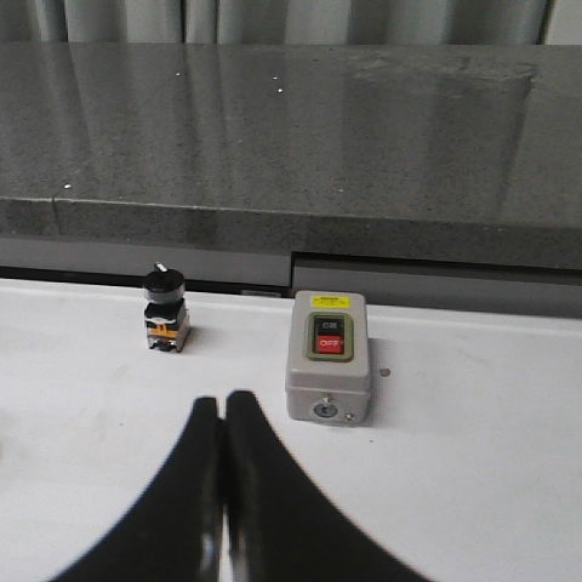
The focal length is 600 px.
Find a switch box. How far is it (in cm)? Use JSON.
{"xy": [329, 369], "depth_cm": 41.5}
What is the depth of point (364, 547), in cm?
6.6
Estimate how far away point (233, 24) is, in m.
1.041
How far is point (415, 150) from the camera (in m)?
0.618
